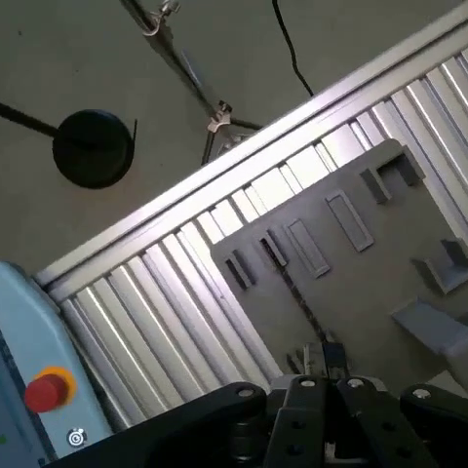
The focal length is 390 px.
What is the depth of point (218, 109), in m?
0.841
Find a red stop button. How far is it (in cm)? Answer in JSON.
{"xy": [47, 392], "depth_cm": 31.8}
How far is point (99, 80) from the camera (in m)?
1.154
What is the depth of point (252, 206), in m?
0.367
